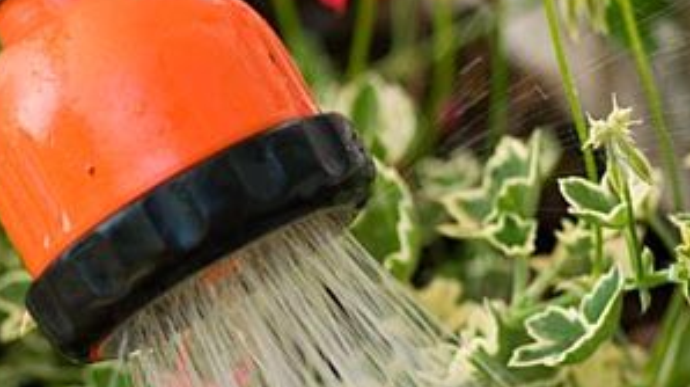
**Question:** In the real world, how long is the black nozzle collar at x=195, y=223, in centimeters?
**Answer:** 5.9

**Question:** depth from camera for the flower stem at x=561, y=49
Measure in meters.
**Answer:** 0.618

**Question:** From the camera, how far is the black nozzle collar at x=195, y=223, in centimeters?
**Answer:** 53.8

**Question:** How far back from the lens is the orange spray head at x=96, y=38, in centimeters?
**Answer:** 55.1

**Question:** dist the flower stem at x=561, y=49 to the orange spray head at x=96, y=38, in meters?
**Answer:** 0.107

